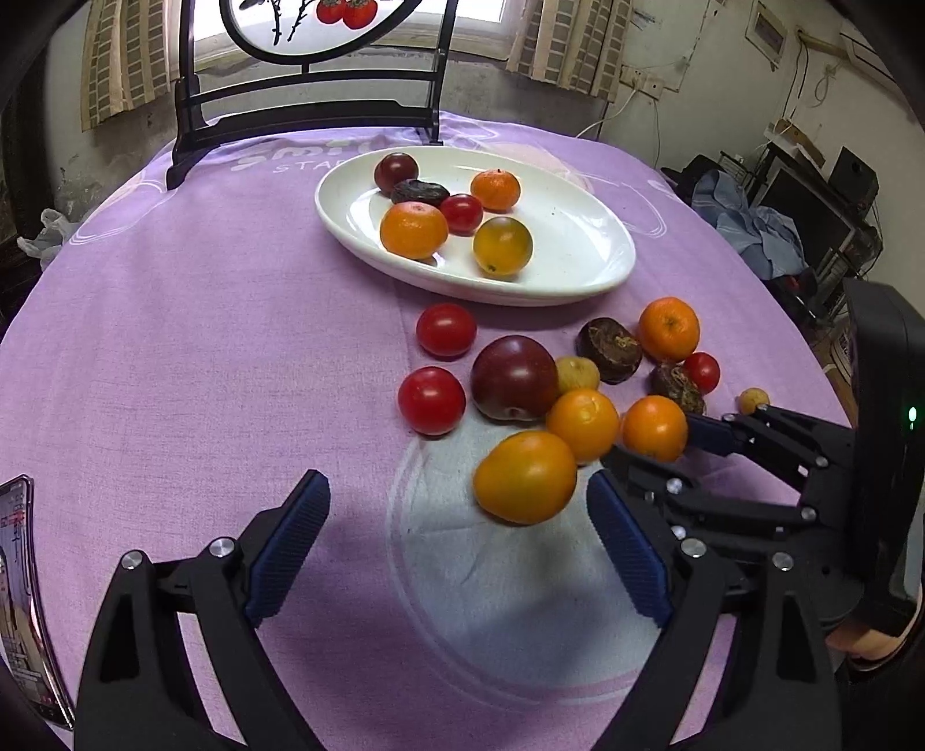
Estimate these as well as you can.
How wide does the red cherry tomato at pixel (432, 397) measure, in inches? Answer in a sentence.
The real-world width of the red cherry tomato at pixel (432, 397) is close to 1.1 in.
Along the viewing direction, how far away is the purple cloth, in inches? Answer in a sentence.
The picture puts the purple cloth at a depth of 6.5 in.
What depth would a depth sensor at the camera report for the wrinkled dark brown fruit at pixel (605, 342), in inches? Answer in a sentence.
From where the picture was taken, the wrinkled dark brown fruit at pixel (605, 342) is about 7.6 in away.
